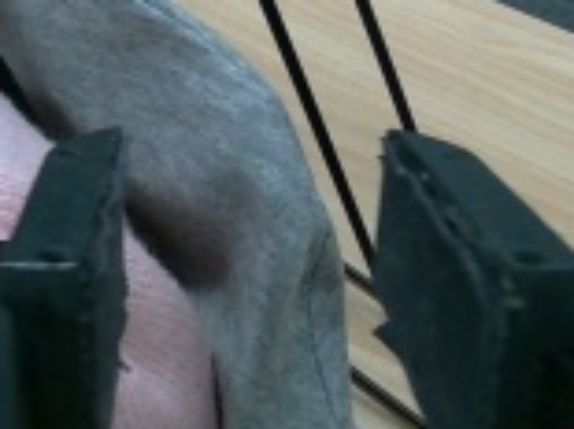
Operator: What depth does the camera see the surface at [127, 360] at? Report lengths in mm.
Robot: 129 mm
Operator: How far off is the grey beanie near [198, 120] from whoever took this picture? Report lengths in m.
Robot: 0.134 m
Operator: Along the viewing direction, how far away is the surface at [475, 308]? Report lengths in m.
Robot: 0.079 m
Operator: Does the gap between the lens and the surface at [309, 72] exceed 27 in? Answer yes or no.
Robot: no
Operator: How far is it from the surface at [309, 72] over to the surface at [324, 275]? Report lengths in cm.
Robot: 23.4 cm
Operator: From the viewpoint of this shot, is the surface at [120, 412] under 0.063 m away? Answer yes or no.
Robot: no
